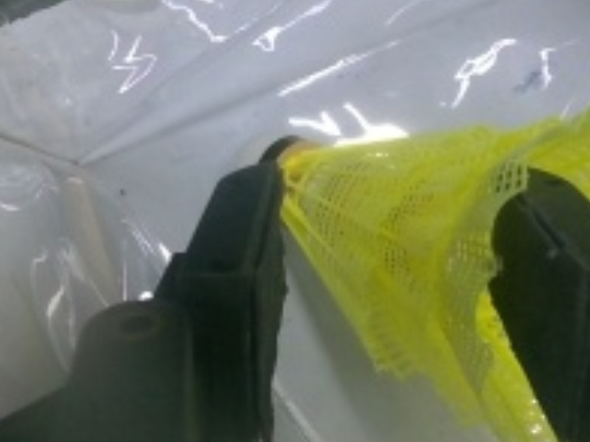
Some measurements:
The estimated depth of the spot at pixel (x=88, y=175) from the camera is 0.22 metres.
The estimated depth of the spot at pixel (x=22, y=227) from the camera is 0.22 metres.
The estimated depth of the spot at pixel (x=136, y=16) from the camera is 0.24 metres.
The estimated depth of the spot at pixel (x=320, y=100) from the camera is 0.22 metres.
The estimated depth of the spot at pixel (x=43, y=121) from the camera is 0.23 metres.
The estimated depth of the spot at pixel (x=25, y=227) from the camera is 0.22 metres.
